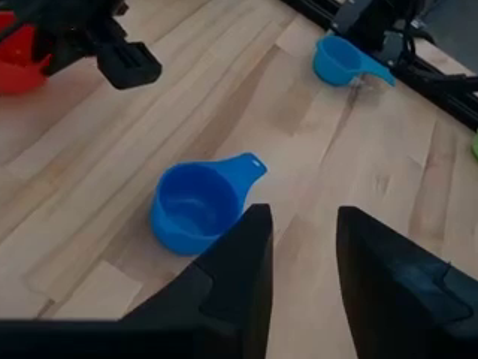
How far sideways must you move the gripper to be aligned with the blue cup @ (202, 187)? (in inches)
2.9 in left
In the left-right direction, how far is the handle @ (242, 168) from the fingers? (in inches)
1.4 in left
After a 20 in push forward along its pointing axis, is the end effector still shy of the blue cup @ (202, 187)? Answer yes or no.
No
Determine if the end effector, advanced 9 in along its pointing direction, would still be short of the handle @ (242, 168). Answer yes or no.
Yes
